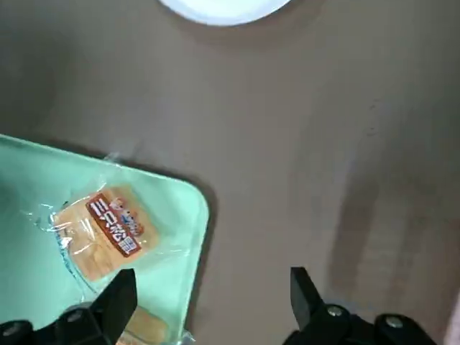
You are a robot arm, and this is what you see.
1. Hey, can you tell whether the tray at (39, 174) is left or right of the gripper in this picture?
left
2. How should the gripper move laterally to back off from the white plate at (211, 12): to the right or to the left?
right
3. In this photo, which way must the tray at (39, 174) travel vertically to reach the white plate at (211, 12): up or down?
up
